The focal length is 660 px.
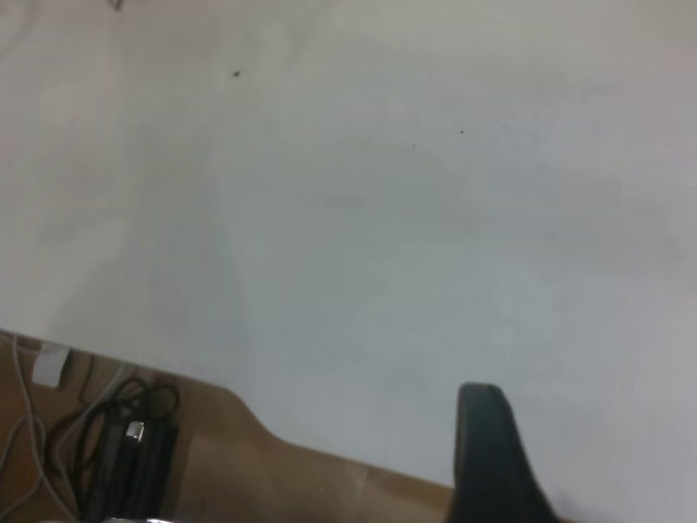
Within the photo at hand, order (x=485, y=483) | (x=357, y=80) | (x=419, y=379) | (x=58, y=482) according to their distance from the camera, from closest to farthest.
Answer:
(x=485, y=483), (x=419, y=379), (x=357, y=80), (x=58, y=482)

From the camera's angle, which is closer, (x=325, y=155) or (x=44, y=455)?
(x=325, y=155)

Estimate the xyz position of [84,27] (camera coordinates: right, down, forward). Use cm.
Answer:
(-22.2, -20.7, 57.6)

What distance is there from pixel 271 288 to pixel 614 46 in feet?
1.036

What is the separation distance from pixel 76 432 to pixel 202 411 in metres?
0.257

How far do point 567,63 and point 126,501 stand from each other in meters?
1.145

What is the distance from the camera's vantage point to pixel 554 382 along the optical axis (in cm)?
43.4

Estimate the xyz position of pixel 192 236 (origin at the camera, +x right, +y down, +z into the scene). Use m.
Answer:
(-0.114, -0.023, 0.501)

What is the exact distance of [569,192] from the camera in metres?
0.474

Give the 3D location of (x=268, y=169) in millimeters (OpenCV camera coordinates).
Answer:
(-57, -75, 511)

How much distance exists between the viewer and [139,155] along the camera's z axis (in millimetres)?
529

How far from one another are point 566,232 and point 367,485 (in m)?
0.990

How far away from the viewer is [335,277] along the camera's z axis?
1.564 feet

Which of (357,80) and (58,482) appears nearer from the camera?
(357,80)

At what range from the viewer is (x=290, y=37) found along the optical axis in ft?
1.792

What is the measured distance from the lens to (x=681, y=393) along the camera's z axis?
1.386 feet

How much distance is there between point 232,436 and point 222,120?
3.253 ft

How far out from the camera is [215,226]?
1.645 feet

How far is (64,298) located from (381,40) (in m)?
0.317

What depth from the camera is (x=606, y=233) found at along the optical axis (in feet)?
1.513

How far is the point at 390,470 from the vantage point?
432mm

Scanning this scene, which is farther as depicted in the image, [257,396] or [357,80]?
[357,80]

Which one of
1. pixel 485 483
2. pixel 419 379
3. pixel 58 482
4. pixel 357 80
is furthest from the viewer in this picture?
pixel 58 482
